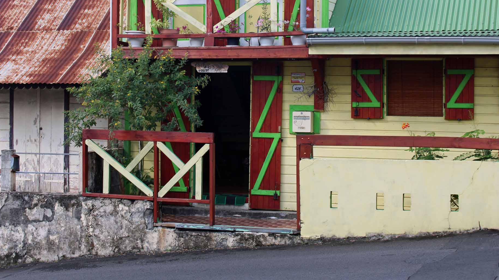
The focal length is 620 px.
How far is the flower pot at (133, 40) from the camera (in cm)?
1014.8
